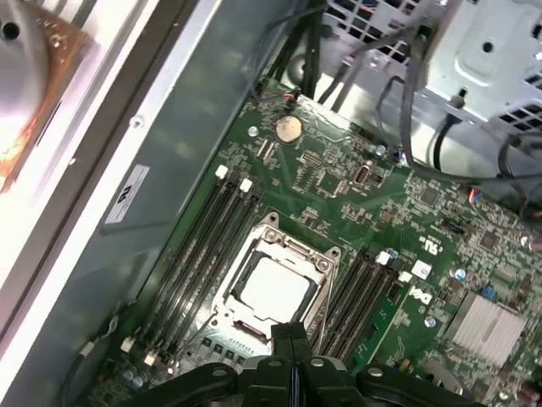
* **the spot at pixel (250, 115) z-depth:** 26.4 cm
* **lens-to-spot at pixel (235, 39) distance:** 17.8 cm
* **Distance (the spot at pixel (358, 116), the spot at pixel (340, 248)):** 10.9 cm
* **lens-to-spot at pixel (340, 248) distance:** 26.4 cm
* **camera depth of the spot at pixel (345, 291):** 25.9 cm
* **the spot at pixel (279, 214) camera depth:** 26.4 cm
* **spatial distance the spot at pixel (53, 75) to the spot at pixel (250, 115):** 17.1 cm
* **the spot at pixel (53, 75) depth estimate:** 27.8 cm
